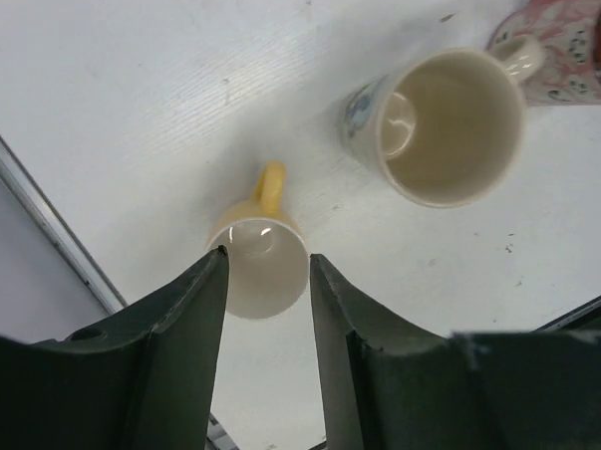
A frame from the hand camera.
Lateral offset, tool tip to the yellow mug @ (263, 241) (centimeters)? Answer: Probably 1.3 cm left.
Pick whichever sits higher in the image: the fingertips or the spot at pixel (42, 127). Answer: The spot at pixel (42, 127) is higher in the image.
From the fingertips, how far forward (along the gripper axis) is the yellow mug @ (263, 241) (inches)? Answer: About 5.5 in, forward only.
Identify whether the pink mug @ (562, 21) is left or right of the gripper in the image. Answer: I'd say right.
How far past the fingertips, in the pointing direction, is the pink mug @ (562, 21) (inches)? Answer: Roughly 7.7 in ahead of the tips.
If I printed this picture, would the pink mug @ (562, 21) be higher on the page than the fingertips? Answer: Yes.
